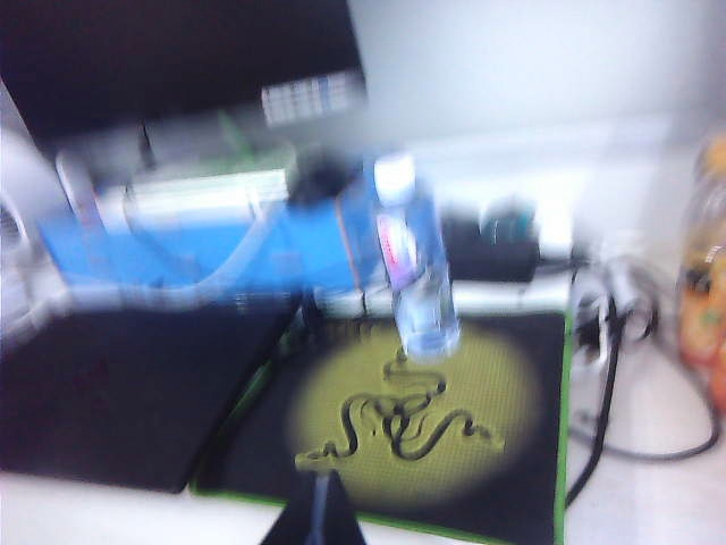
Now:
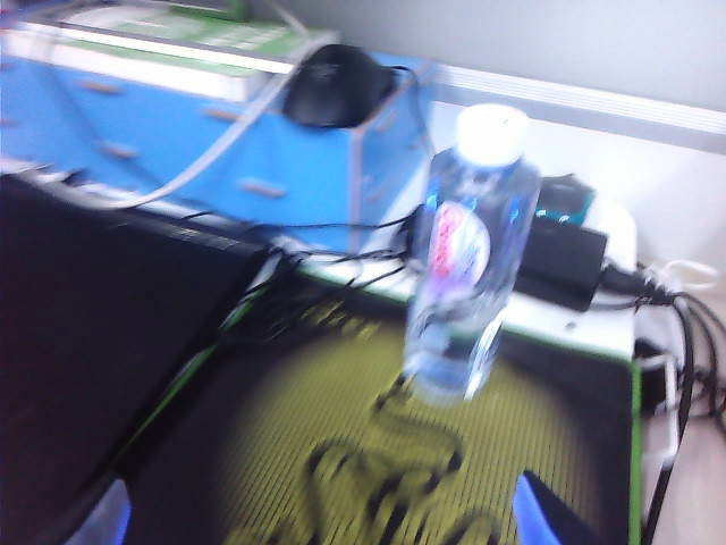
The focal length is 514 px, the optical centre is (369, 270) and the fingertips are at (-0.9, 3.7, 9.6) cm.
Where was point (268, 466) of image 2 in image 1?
[316, 416]
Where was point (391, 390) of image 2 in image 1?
[393, 359]
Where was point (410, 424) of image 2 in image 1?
[407, 375]
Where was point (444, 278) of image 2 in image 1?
[396, 269]
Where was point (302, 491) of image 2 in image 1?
[339, 425]
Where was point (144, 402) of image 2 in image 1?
[228, 399]
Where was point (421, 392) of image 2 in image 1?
[414, 357]
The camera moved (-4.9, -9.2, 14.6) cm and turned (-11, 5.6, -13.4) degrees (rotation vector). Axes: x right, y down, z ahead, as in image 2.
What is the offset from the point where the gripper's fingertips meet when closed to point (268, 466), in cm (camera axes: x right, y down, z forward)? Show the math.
In image 1: (316, 416)
Lens distortion: small
With the camera's turn undone = (316, 416) rotated by (11, -5.6, 13.4) degrees = (247, 294)
Shift in y = 294 − 466 = -172 px
Pixels from centre = 294 − 270 = 24 px
Depth = (focal length × move down − pixels from centre × move ahead) ÷ shift = (514 × (-9.2) − 24 × 14.6) ÷ (-172) = (-4728.8 − 350.4) ÷ (-172) = -5079.2 ÷ (-172) = 29.5 cm
Right of the camera = (x − centre x) × depth ÷ focal length = (268 − 369) × 29.5 ÷ 514 = -5.8 cm
Down from the camera = (y − centre y) × depth ÷ focal length = (466 − 270) × 29.5 ÷ 514 = 11.2 cm
Offset = (right, down, depth) − fingertips = (-5.8, 11.2, 29.5) − (-0.9, 3.7, 9.6) = (-4.9, 7.5, 19.9) cm
Between the fingers? no
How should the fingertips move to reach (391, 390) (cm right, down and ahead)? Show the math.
In image 1: (393, 359)
Lens distortion: small
With the camera's turn undone = (393, 359) rotated by (11, -5.6, 13.4) degrees = (333, 258)
Shift in y = 258 − 390 = -132 px
Pixels from centre = 258 − 270 = -12 px
Depth = (focal length × move down − pixels from centre × move ahead) ÷ shift = (514 × (-9.2) − (-12) × 14.6) ÷ (-132) = (-4728.8 − (-175.2)) ÷ (-132) = -4553.6 ÷ (-132) = 34.5 cm
Right of the camera = (x − centre x) × depth ÷ focal length = (391 − 369) × 34.5 ÷ 514 = 1.5 cm
Down from the camera = (y − centre y) × depth ÷ focal length = (390 − 270) × 34.5 ÷ 514 = 8.1 cm
Offset = (right, down, depth) − fingertips = (1.5, 8.1, 34.5) − (-0.9, 3.7, 9.6) = (2.4, 4.4, 24.9) cm
Between the fingers? no
